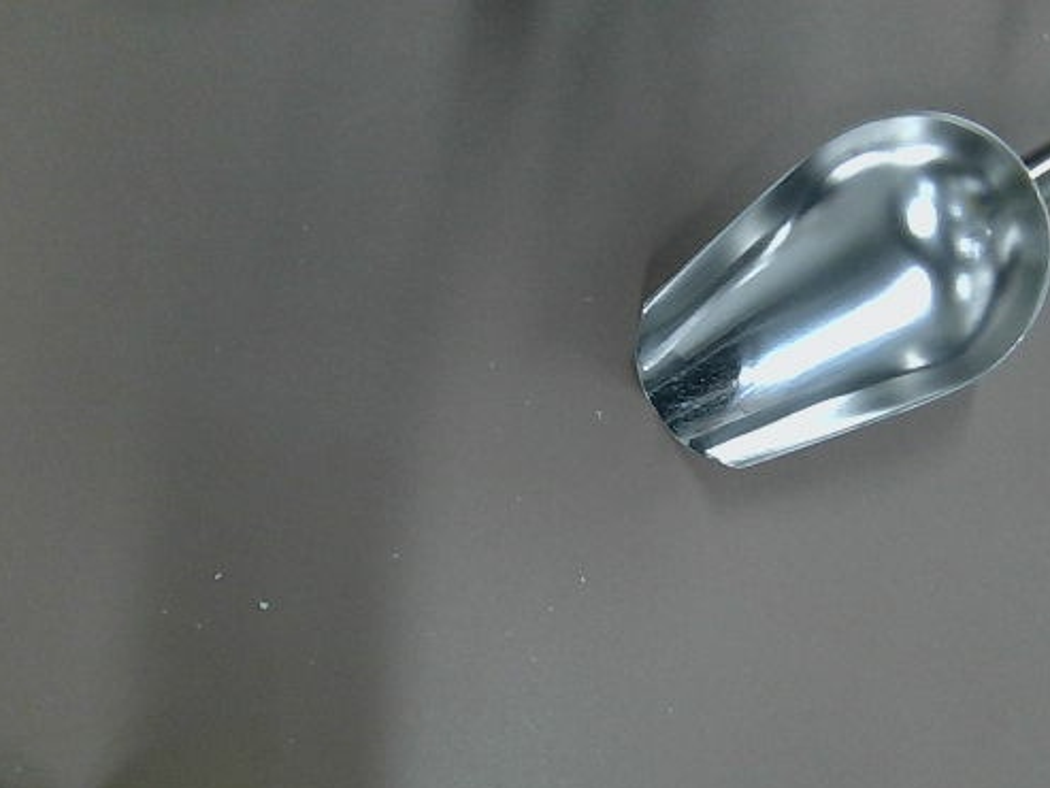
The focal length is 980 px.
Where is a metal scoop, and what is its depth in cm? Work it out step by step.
Pixel: (882, 277)
Opposite edges: (883, 120), (1038, 310)
Span in pixels = sqrt((1038 - 883)^2 + (310 - 120)^2) = 245 px
Actual span ≈ 8.4 cm
Depth = focal length * actual span / span in pixels = 980 * 8.4 / 245 = 33.6 cm
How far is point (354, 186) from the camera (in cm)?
35.8
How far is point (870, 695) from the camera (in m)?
0.384
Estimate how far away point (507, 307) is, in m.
0.365
